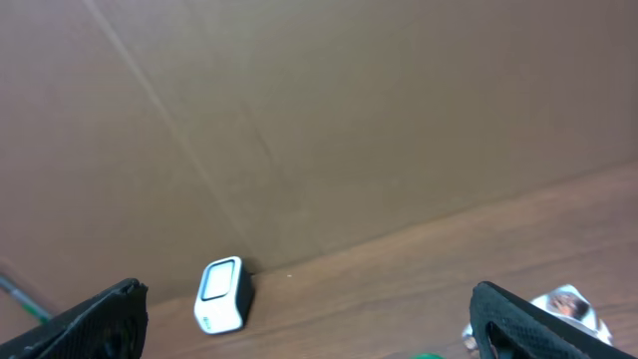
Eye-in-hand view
Pixel 574,269 vs pixel 528,168, which is nearer the lens? Answer: pixel 574,269
Pixel 530,246 vs pixel 105,210, which is nearer the lens? Answer: pixel 530,246
Pixel 108,21 vs pixel 262,299, which is nearer the lens? Answer: pixel 108,21
please estimate depth for pixel 565,267
Use inches. Answer: 18.1
How far apart are pixel 262,299 and pixel 105,210 in real space, point to point in inches? Answer: 15.7
Could you tell me how far apart pixel 528,168 and pixel 530,246 really are in inches? Answer: 6.2
